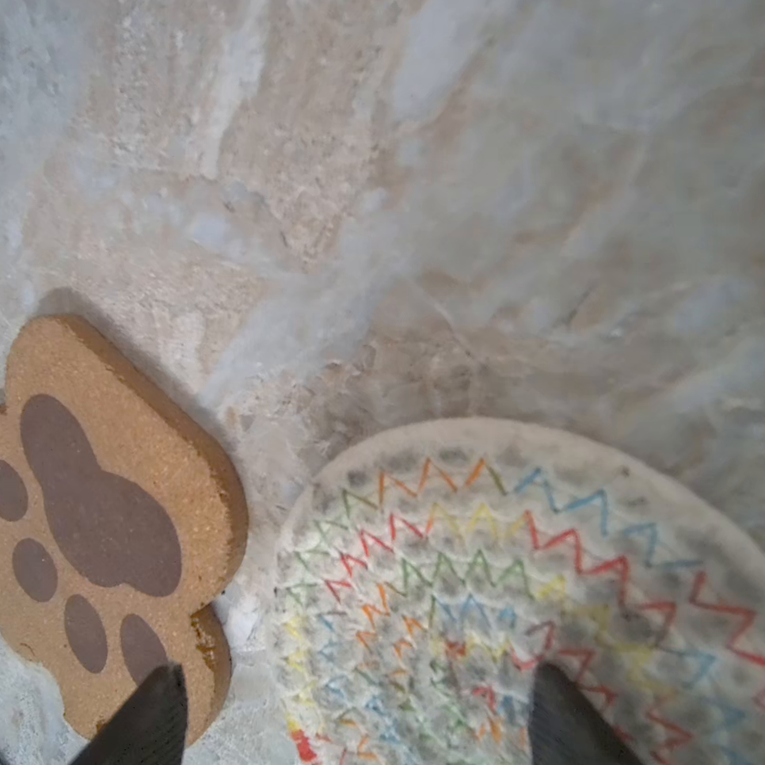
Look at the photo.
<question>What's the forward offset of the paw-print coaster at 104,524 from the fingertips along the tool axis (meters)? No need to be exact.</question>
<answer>0.06 m along the approach axis.</answer>
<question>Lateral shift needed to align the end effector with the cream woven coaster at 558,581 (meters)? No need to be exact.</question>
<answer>Just about 0.04 m to the right.</answer>
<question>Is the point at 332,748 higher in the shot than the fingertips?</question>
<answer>No.</answer>
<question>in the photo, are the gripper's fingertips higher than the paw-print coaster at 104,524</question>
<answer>No.</answer>
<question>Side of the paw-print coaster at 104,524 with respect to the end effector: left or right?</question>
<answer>Left, no doubt.</answer>
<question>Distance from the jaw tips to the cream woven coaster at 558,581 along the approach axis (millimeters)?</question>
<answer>The cream woven coaster at 558,581: 6 mm.</answer>
